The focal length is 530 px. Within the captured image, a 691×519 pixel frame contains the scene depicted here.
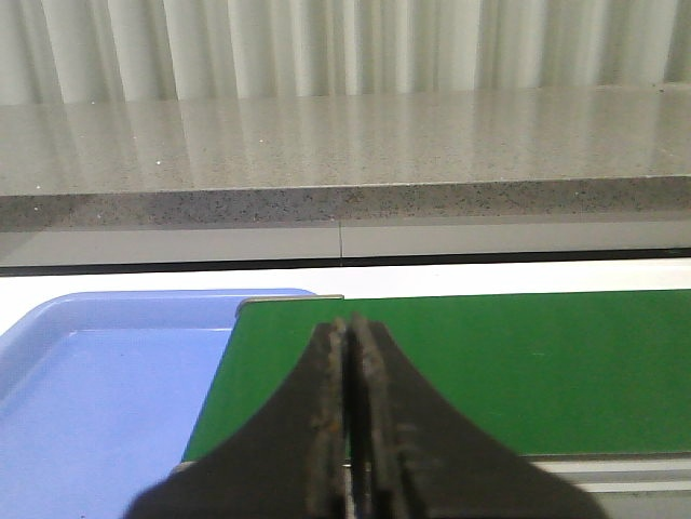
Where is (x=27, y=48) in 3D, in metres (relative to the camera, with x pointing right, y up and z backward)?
(-0.678, 0.398, -1.134)

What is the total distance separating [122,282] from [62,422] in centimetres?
21.6

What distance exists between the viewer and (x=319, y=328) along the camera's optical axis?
0.372ft

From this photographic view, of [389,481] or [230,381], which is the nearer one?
[389,481]

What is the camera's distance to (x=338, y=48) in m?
1.077

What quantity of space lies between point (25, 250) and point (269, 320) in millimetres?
393

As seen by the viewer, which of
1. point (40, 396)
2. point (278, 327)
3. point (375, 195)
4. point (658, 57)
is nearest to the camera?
point (278, 327)

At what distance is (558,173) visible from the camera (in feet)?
1.835

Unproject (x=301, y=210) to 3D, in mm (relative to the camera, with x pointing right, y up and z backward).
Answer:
(-48, 27, -574)

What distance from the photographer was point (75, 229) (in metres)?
0.592

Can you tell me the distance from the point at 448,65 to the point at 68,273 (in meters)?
0.789

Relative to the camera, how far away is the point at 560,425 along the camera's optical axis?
268 millimetres

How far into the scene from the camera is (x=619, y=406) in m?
0.278

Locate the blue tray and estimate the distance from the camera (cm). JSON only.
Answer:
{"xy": [97, 401], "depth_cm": 40.7}

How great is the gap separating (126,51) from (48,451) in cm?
94.5

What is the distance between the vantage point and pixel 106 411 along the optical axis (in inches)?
15.60

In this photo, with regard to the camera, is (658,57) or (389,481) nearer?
(389,481)

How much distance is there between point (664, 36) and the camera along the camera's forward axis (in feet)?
3.233
